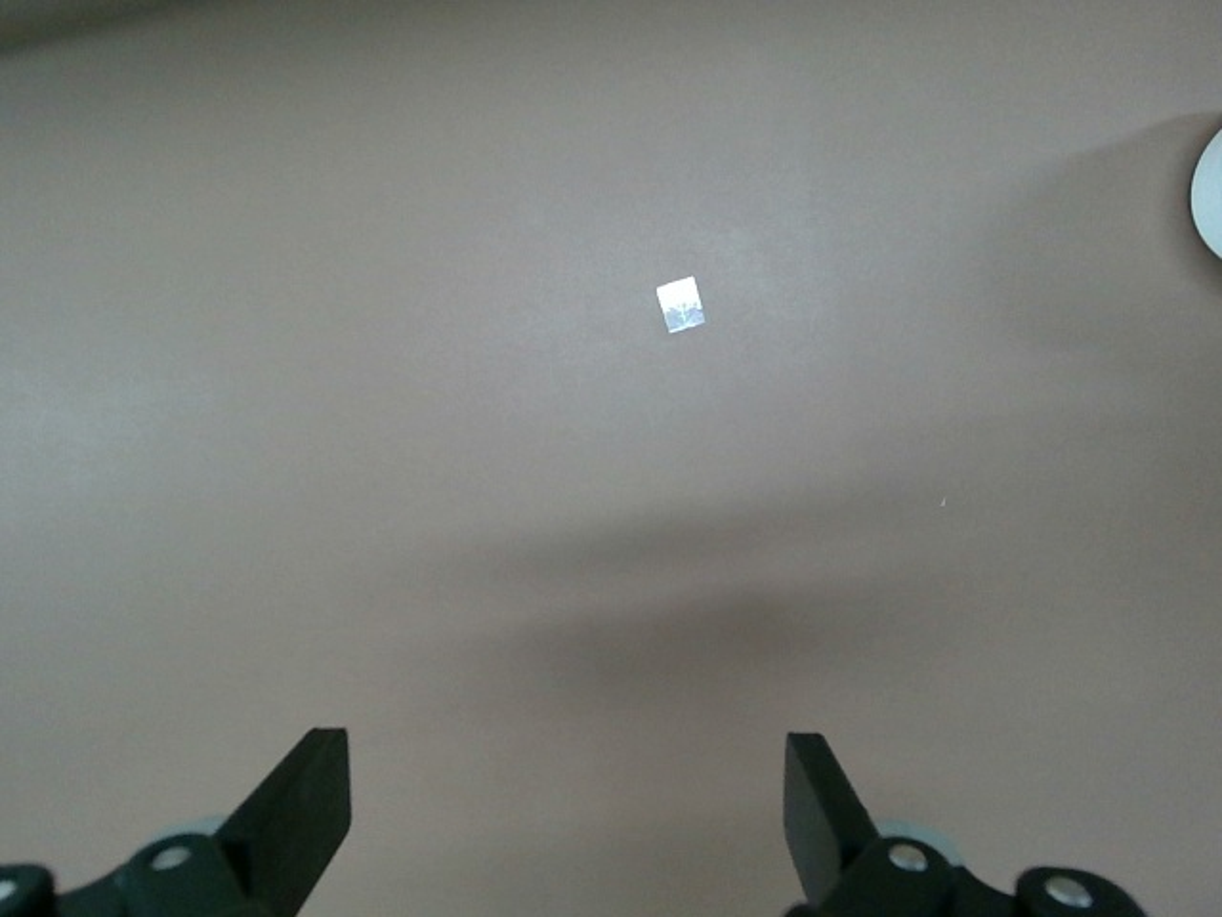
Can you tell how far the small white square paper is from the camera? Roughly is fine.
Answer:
47 centimetres.
